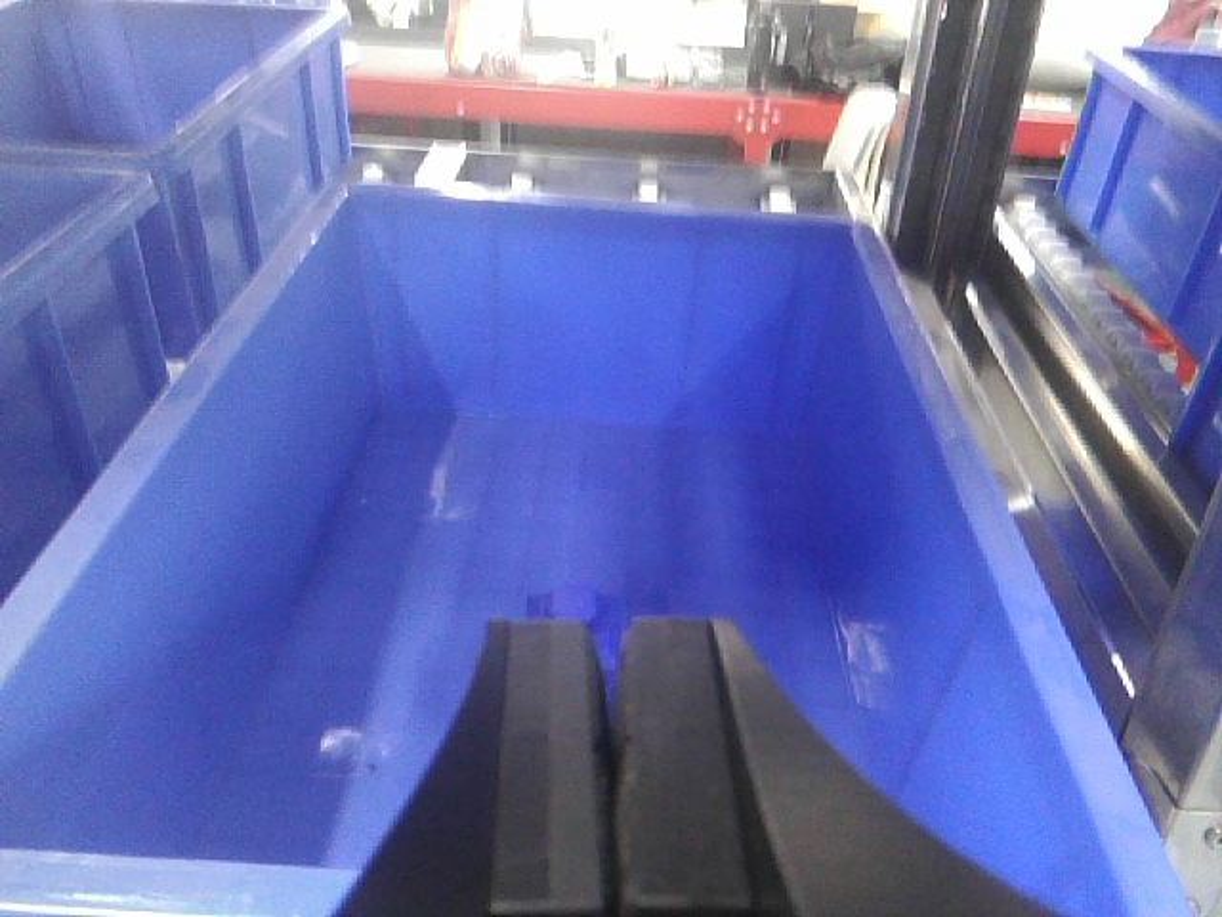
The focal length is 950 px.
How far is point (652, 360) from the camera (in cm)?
66.1
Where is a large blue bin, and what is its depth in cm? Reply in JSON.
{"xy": [461, 409], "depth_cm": 69.1}
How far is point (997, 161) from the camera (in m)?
0.882
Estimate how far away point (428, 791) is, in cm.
8.3
